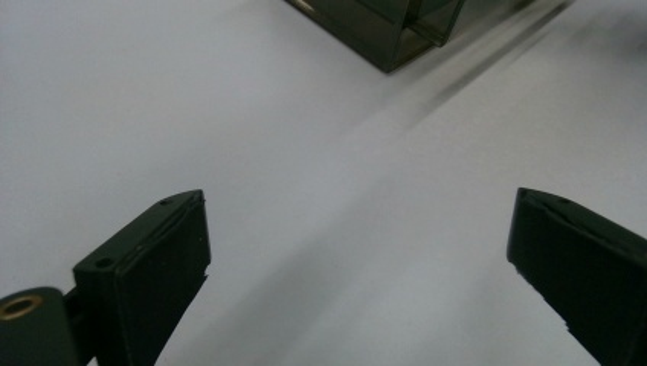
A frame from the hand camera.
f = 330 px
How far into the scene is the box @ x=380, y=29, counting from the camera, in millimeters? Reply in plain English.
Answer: The camera is separated from the box @ x=380, y=29 by 208 mm.
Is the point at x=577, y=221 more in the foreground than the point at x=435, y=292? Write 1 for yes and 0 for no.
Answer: 1
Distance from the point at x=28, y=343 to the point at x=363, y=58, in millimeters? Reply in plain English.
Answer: In the real scene, the point at x=363, y=58 and the point at x=28, y=343 are separated by 229 mm, point to point.
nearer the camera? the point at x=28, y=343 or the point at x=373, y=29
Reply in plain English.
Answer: Of the two, the point at x=28, y=343 and the point at x=373, y=29, the one nearest the camera is the point at x=28, y=343.
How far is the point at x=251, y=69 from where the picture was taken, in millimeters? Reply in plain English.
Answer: Measured from the camera, the point at x=251, y=69 is 218 mm away.
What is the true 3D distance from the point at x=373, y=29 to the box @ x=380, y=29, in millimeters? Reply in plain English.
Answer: A string stretched from the point at x=373, y=29 to the box @ x=380, y=29 would measure 7 mm.
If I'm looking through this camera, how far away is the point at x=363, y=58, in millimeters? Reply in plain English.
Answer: In camera coordinates, the point at x=363, y=58 has a depth of 234 mm.
